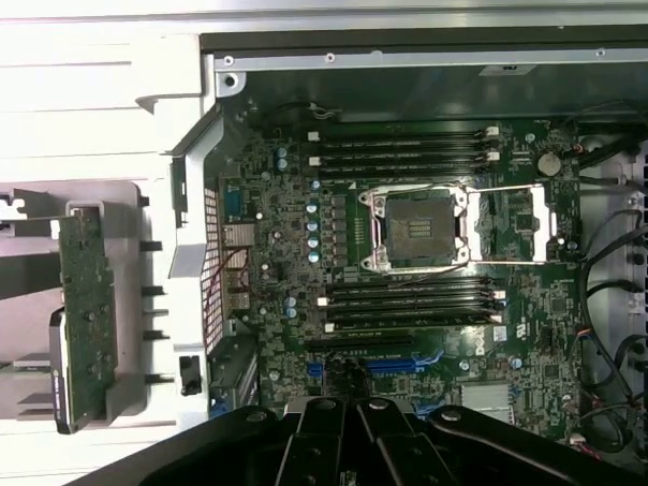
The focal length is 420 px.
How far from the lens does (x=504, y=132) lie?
0.358m

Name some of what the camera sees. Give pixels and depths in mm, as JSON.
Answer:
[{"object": "gpu", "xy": [89, 305], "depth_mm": 316}, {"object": "motherboard", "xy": [413, 176], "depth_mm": 357}]

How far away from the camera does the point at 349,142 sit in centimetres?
35.3

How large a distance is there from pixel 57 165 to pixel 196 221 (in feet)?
0.760

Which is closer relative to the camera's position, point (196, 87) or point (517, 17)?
point (196, 87)

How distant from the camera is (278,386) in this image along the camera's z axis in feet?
1.189

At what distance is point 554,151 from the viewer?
1.178 ft

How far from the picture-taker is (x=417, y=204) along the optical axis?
357mm

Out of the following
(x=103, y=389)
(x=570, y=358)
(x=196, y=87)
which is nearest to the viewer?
(x=196, y=87)

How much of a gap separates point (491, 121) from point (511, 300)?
0.154m

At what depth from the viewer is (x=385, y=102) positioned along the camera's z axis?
0.298 metres

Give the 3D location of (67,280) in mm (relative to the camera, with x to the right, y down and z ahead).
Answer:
(-177, 26, 290)

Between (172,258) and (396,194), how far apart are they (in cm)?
20.4

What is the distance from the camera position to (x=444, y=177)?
0.357 m

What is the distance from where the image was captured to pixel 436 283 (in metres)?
0.359

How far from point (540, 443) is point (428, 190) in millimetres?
286

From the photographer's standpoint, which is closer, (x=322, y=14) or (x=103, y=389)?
(x=103, y=389)

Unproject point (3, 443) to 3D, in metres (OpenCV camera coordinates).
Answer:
(-0.287, 0.180, 0.375)
